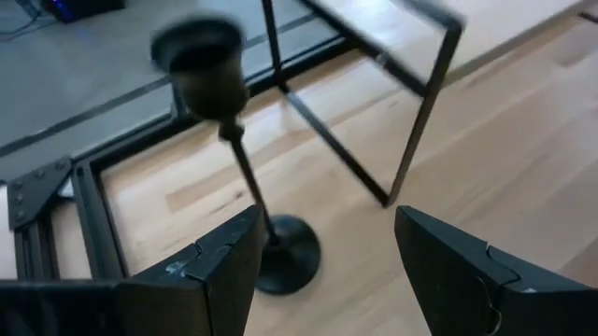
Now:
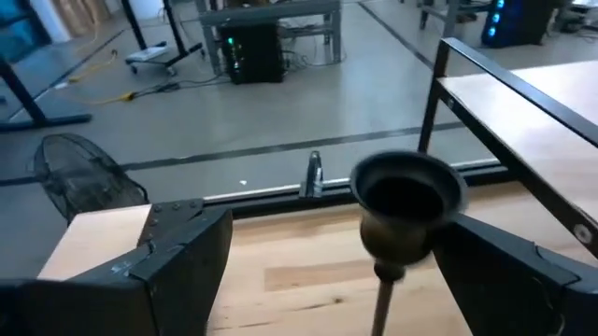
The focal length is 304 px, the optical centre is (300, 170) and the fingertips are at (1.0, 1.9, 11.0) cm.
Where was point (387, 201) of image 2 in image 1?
[192, 65]
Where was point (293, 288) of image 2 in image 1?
[197, 201]
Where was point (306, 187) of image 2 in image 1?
[177, 106]
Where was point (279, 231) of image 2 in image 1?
[167, 157]
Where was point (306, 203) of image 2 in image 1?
[180, 122]
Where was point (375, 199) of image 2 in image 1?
[181, 66]
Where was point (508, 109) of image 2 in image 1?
out of view
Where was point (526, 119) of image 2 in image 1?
out of view
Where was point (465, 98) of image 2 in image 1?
out of view
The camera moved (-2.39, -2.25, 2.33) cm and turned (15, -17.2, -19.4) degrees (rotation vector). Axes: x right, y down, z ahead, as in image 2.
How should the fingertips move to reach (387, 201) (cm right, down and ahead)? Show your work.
In image 1: (192, 65)
Lens distortion: small
Without the rotation = (192, 65) rotated by (-15, 17.2, 19.4) degrees = (313, 138)
Parallax in x = 313 - 387 = -74 px
Pixels from centre = 313 - 300 = 13 px
Depth = (focal length * move right - pixels from centre * move ahead) / parallax = (304 * (-2.39) - 13 * 2.33) / (-74) = (-726.56 - 30.29) / (-74) = -756.85 / (-74) = 10.2 cm
Right of the camera = (x - centre x) * depth / focal length = (387 - 300) * 10.2 / 304 = 2.9 cm
Down from the camera = (y - centre y) * depth / focal length = (201 - 170) * 10.2 / 304 = 1.0 cm
From the fingertips = (right, down, depth) - fingertips = (2.9, 1.0, 10.2) - (1.0, 1.9, 11.0) = (1.9, -0.9, -0.8) cm
If I closed now, would that point be between the fingertips? maybe
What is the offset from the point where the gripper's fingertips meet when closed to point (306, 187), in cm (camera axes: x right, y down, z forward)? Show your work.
In image 1: (177, 106)
Lens distortion: small
Without the rotation = (177, 106) rotated by (-15, 17.2, 19.4) degrees = (288, 168)
Parallax in y = 168 - 187 = -19 px
Pixels from centre = 168 - 170 = -2 px
Depth = (focal length * move down - pixels from centre * move ahead) / parallax = (304 * (-2.25) - (-2) * 2.33) / (-19) = (-684 - (-4.66)) / (-19) = -679.34 / (-19) = 35.8 cm
Right of the camera = (x - centre x) * depth / focal length = (306 - 300) * 35.8 / 304 = 0.7 cm
Down from the camera = (y - centre y) * depth / focal length = (187 - 170) * 35.8 / 304 = 2.0 cm
From the fingertips = (right, down, depth) - fingertips = (0.7, 2.0, 35.8) - (1.0, 1.9, 11.0) = (-0.3, 0.1, 24.8) cm
If I closed now, would that point be between the fingertips? no
